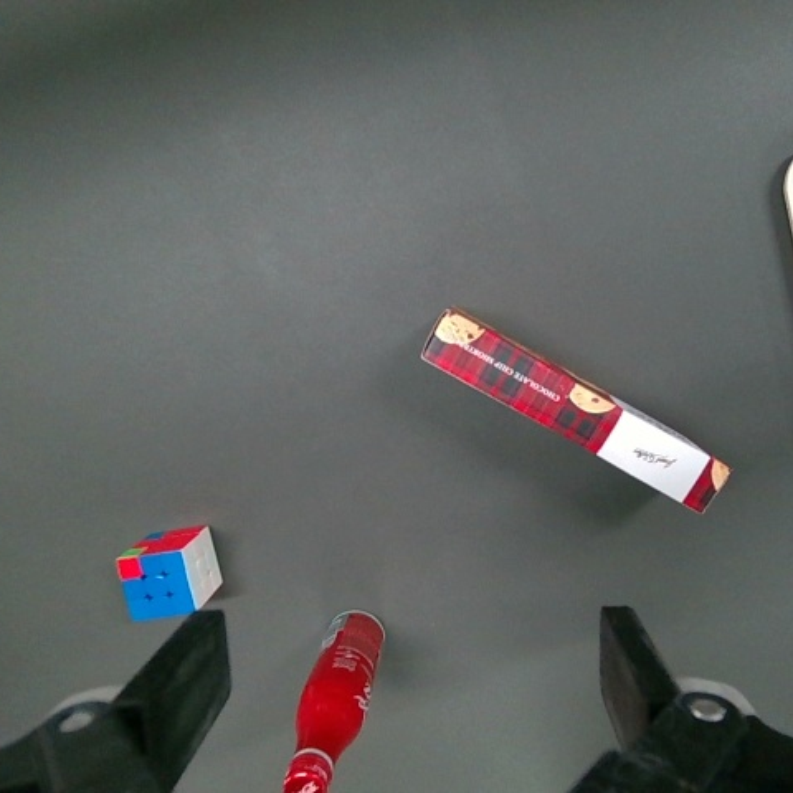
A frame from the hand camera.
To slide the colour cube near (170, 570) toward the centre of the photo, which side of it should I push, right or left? Left.
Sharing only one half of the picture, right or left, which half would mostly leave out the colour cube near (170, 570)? Right.
